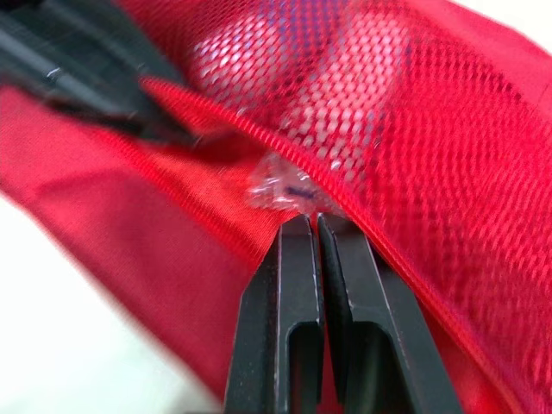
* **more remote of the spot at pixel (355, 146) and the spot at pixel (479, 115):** the spot at pixel (479, 115)
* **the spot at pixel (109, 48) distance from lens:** 94mm
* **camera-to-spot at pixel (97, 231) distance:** 99mm
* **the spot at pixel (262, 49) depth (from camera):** 115mm
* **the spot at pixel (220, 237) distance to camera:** 106mm
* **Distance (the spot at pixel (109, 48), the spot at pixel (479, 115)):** 121mm
